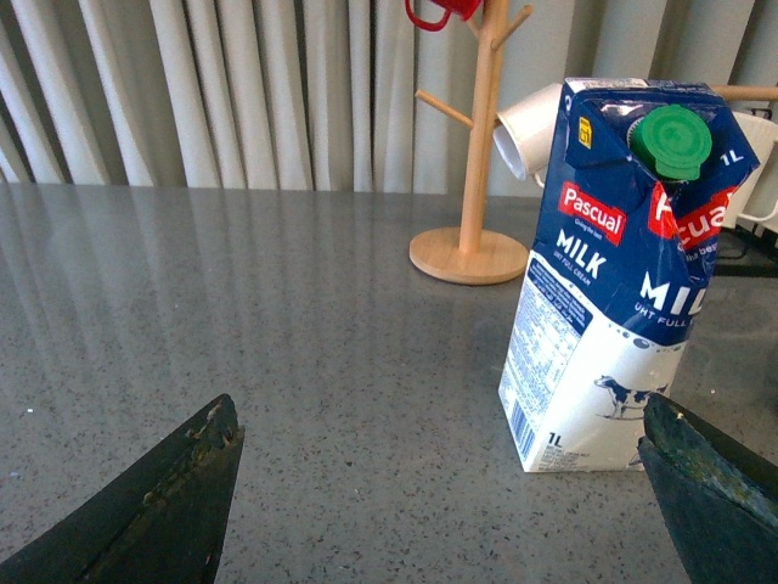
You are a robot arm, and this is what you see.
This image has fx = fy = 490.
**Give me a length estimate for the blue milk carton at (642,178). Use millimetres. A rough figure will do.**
204 mm

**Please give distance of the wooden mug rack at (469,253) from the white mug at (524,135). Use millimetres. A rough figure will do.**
131 mm

